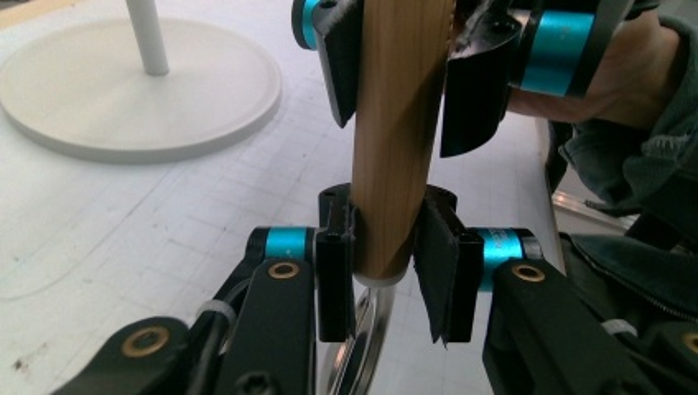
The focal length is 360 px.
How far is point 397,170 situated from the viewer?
0.293ft

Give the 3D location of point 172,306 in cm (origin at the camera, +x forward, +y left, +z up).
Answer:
(18.2, 9.1, -5.6)

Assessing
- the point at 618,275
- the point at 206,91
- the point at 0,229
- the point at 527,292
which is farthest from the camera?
the point at 618,275

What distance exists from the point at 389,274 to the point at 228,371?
0.07 meters

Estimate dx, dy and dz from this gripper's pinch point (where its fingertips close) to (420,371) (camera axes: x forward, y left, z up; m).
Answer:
(0.069, -0.027, -0.082)

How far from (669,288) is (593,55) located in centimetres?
33.4

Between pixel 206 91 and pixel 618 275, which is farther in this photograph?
pixel 618 275

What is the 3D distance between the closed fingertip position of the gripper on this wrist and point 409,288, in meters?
0.11

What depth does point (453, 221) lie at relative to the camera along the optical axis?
85mm

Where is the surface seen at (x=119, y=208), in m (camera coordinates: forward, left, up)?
(0.217, 0.140, -0.007)

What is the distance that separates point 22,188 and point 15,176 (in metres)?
0.01

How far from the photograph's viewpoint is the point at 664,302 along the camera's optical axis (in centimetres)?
31.7

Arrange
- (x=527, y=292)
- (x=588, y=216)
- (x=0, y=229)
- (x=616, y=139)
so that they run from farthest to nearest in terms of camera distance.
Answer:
(x=588, y=216), (x=616, y=139), (x=0, y=229), (x=527, y=292)

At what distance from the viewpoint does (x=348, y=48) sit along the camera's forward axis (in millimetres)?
84

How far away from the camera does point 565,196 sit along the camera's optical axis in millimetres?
1225

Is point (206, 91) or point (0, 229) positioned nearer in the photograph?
point (0, 229)

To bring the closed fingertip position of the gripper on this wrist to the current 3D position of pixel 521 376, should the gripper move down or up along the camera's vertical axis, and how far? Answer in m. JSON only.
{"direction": "down", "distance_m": 0.028}

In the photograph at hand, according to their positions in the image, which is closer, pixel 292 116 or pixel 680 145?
pixel 680 145

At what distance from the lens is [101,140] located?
0.775 feet

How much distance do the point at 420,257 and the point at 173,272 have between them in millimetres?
151

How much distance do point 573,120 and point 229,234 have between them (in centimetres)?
22.3

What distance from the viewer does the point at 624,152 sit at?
233 millimetres

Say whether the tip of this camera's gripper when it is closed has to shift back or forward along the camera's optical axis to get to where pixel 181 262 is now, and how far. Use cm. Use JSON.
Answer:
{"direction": "forward", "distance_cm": 8.6}

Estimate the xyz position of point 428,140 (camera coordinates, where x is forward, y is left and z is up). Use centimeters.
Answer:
(8.9, -2.0, 1.4)

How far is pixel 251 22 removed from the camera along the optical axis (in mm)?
420

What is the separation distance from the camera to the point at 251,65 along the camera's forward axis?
0.33m

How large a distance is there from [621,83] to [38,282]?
0.32 meters
